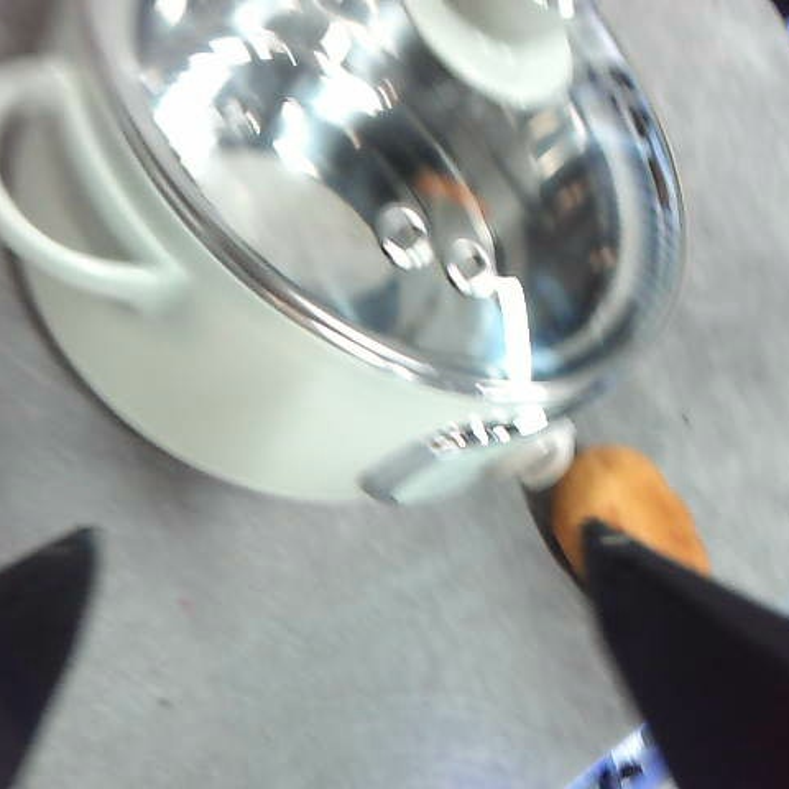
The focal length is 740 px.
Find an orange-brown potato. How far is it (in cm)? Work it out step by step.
Location: (613, 485)
Opposite edges: (552, 512), (685, 508)
Span in the image = √((685 - 552)² + (512 - 508)²) = 133 px
True span ≈ 7.0 cm
Depth = focal length × true span / span in the image = 740 × 7.0 / 133 = 38.9 cm
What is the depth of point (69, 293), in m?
0.253
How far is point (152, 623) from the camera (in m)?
0.285
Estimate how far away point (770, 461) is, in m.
0.505
